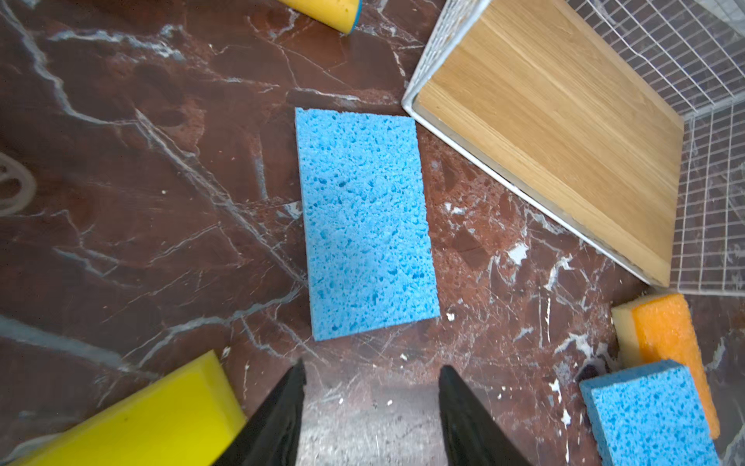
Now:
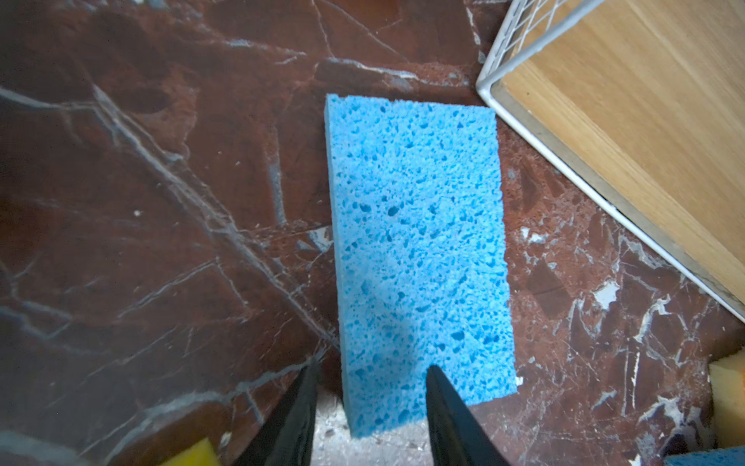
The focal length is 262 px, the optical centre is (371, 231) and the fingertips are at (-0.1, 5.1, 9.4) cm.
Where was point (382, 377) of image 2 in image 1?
[337, 297]
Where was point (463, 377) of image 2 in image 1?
[398, 302]
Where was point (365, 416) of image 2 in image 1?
[324, 323]
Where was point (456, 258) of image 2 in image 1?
[389, 217]
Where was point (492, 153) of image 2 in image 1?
[414, 147]
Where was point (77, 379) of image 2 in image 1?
[122, 304]
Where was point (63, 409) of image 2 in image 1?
[112, 325]
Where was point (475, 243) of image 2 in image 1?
[403, 207]
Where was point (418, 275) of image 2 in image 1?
[362, 227]
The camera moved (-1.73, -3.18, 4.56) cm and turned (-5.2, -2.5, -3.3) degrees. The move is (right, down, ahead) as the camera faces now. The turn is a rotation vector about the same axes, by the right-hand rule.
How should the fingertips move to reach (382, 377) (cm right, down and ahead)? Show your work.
In image 1: (337, 297)
Lens distortion: small
With the camera's turn undone = (337, 297) rotated by (5.2, 2.5, 3.3) degrees = (346, 270)
Parallax in y = 270 − 377 = -107 px
Pixels from centre = 270 − 231 = 39 px
Depth = (focal length × move down − pixels from centre × move ahead) / parallax = (262 × (-3.18) − 39 × 4.56) / (-107) = (-833.16 − 177.84) / (-107) = -1011 / (-107) = 9.4 cm
Right of the camera ≈ 0.4 cm
Down from the camera ≈ 4.9 cm
From the fingertips = (right, down, depth) − fingertips = (0.4, 4.9, 9.4) − (-0.1, 5.1, 9.4) = (0.5, -0.2, 0.0) cm
Would the fingertips close on that exact spot? yes
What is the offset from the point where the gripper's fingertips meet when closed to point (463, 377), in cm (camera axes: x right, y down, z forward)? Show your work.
In image 1: (398, 302)
Lens distortion: small
With the camera's turn undone = (398, 302) rotated by (5.2, 2.5, 3.3) degrees = (406, 279)
Parallax in y = 279 − 377 = -98 px
Pixels from centre = 279 − 231 = 48 px
Depth = (focal length × move down − pixels from centre × move ahead) / parallax = (262 × (-3.18) − 48 × 4.56) / (-98) = (-833.16 − 218.88) / (-98) = -1052.04 / (-98) = 10.7 cm
Right of the camera ≈ 3.8 cm
Down from the camera ≈ 5.6 cm
From the fingertips = (right, down, depth) − fingertips = (3.8, 5.6, 10.7) − (-0.1, 5.1, 9.4) = (3.9, 0.5, 1.3) cm
Would the fingertips close on that exact spot? maybe
